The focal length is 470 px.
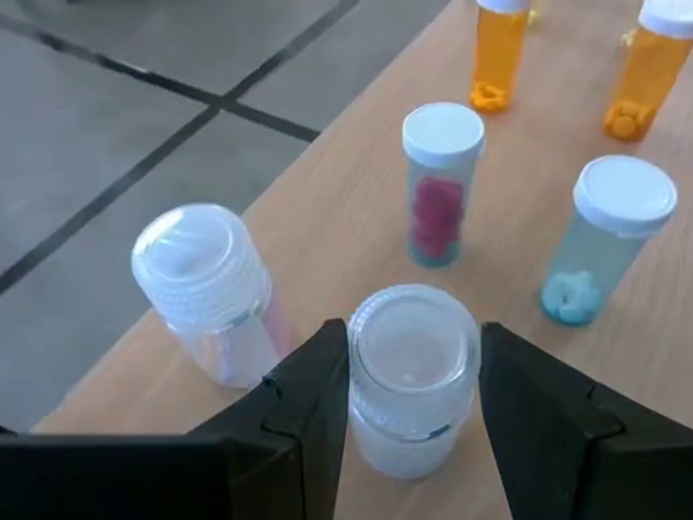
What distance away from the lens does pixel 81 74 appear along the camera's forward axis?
7.127ft

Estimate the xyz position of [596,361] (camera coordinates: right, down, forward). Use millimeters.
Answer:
(88, 36, 157)

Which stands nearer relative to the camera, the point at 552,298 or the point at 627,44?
the point at 552,298

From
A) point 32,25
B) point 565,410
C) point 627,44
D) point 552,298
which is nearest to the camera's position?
point 565,410

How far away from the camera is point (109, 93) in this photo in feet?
6.741

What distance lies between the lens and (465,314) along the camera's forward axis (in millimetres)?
107

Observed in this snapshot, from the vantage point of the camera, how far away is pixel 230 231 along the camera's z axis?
0.132m

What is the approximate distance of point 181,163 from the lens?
172.3 cm

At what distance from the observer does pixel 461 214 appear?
17.1cm

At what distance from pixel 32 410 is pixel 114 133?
1.102 meters

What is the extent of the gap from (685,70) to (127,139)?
1.927 metres

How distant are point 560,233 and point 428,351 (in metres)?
0.119

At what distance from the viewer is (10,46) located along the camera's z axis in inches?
93.40

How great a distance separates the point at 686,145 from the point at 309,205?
185mm

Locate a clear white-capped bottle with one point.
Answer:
(410, 379)

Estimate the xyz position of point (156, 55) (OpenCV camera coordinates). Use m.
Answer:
(-0.872, -0.943, 2.217)

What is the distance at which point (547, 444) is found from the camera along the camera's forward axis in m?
0.070
